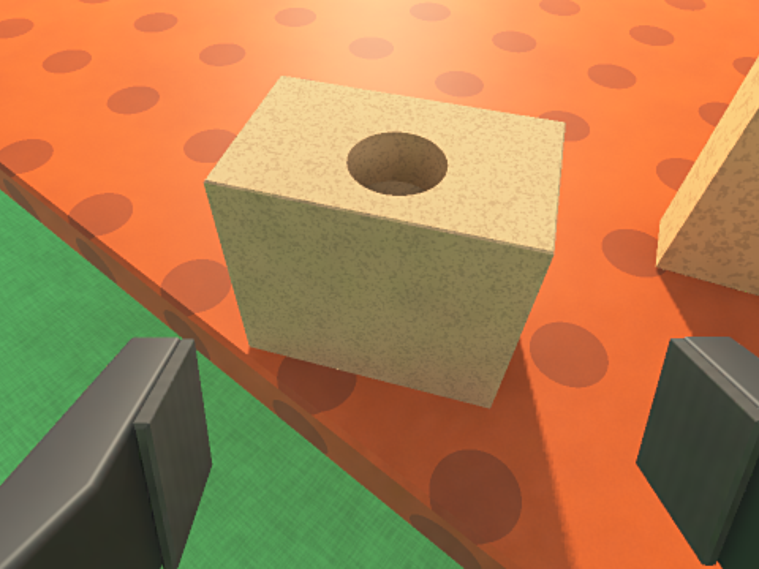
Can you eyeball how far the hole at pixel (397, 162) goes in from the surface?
roughly 0.6 inches
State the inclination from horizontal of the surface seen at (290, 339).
roughly 90°
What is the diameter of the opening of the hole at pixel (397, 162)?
roughly 1.0 inches
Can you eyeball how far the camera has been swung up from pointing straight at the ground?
roughly 39°
